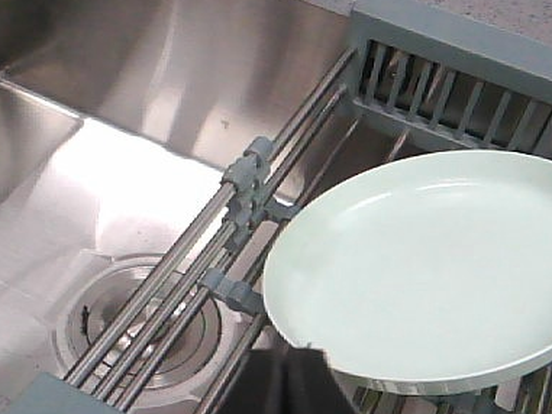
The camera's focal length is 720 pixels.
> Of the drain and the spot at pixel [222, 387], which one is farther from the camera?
The drain.
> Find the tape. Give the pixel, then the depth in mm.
Not in frame.
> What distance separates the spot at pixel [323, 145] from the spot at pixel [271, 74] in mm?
80mm.
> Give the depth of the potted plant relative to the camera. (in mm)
No potted plant in this image.
